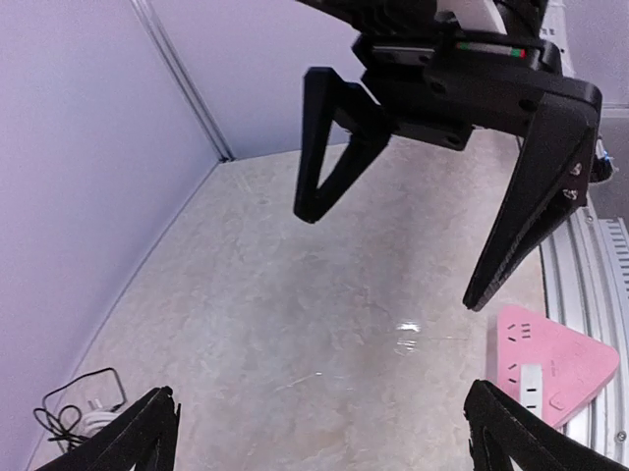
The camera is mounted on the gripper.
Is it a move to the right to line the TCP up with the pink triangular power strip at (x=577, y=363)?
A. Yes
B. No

A

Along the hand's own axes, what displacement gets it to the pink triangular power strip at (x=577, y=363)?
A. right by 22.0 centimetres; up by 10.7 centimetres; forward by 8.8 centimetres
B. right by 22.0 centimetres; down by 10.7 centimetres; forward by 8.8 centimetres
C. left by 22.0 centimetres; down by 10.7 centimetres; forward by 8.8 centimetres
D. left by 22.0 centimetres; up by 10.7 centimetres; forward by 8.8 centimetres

B

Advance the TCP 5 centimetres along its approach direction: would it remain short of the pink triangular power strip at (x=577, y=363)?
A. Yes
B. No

A

